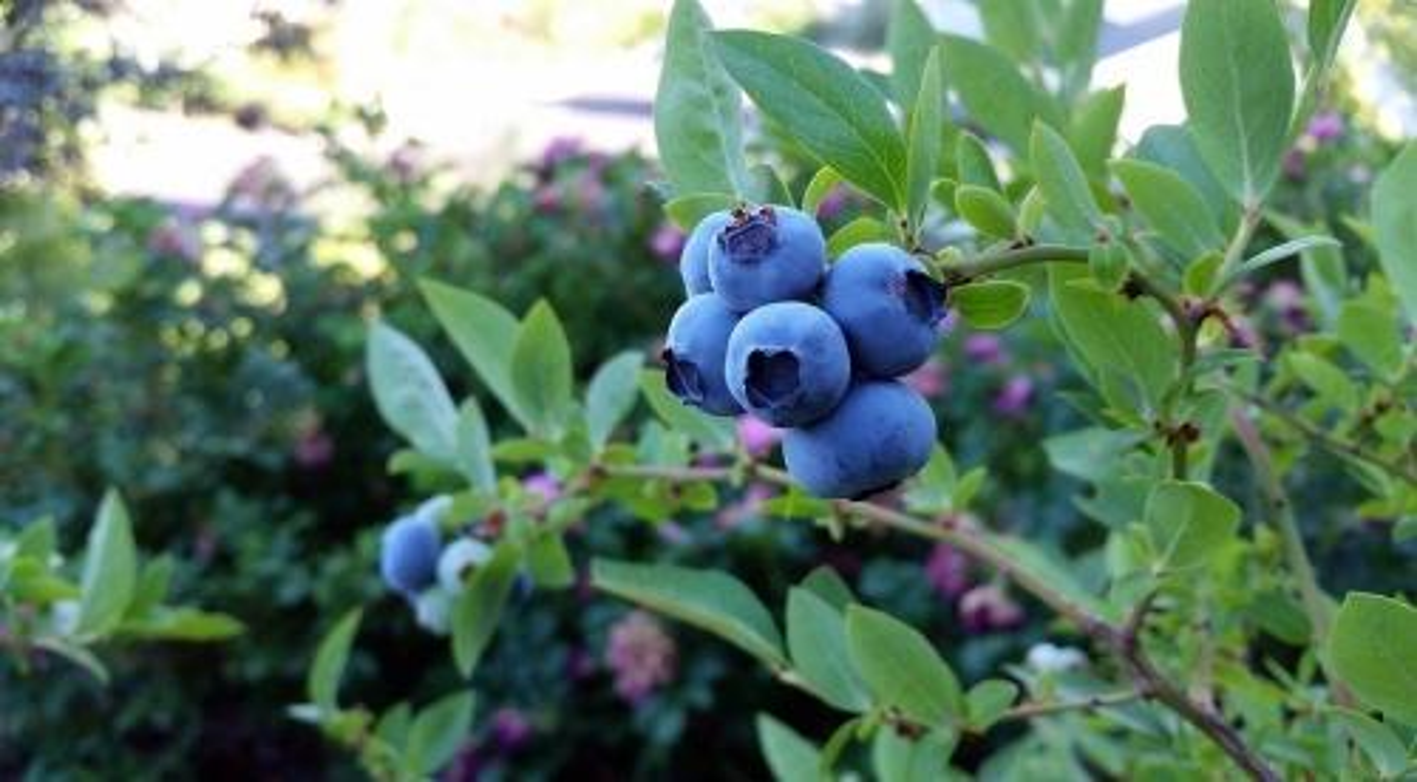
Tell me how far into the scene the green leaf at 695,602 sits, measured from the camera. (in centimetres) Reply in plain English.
The depth of the green leaf at 695,602 is 35.2 centimetres.
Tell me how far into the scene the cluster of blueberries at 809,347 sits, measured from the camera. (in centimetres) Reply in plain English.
The depth of the cluster of blueberries at 809,347 is 24.8 centimetres.
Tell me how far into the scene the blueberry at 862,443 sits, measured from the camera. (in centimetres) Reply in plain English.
The depth of the blueberry at 862,443 is 25.5 centimetres.
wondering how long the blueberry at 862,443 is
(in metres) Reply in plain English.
Measured end to end, the blueberry at 862,443 is approximately 0.015 metres.
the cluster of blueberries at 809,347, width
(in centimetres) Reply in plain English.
The cluster of blueberries at 809,347 is roughly 3.2 centimetres across.
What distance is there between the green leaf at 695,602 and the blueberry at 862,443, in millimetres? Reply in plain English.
From the green leaf at 695,602 to the blueberry at 862,443 it is 101 millimetres.
